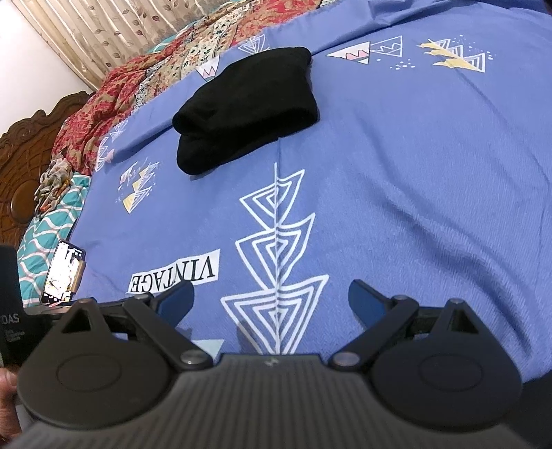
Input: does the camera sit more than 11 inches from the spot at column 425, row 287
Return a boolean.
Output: False
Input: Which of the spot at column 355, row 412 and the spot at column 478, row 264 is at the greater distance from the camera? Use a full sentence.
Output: Looking at the spot at column 355, row 412 and the spot at column 478, row 264, the one further back is the spot at column 478, row 264.
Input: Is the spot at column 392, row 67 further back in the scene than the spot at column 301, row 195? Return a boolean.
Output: True
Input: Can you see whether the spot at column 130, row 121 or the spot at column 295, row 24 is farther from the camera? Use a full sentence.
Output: Given the spot at column 130, row 121 and the spot at column 295, row 24, the farther one from the lens is the spot at column 130, row 121.
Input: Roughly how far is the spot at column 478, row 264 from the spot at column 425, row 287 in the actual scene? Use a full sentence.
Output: Going straight from the spot at column 478, row 264 to the spot at column 425, row 287 covers 1.5 inches.
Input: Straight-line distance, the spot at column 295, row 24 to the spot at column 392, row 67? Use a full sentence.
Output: The estimated distance from the spot at column 392, row 67 to the spot at column 295, row 24 is 11.6 inches.
